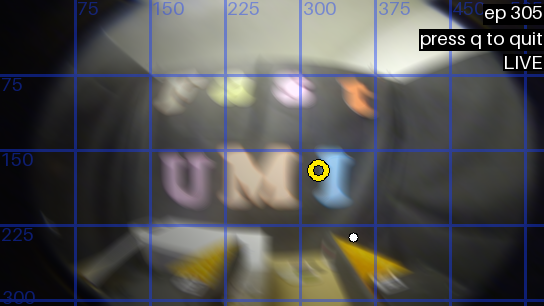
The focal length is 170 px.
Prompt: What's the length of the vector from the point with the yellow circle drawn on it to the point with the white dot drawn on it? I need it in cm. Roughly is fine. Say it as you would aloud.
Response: Fifty-three centimetres.

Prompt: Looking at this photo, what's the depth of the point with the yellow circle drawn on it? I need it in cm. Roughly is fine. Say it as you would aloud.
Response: Eighty-five centimetres.

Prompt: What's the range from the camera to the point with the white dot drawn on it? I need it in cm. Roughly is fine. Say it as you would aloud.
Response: Eighty centimetres.

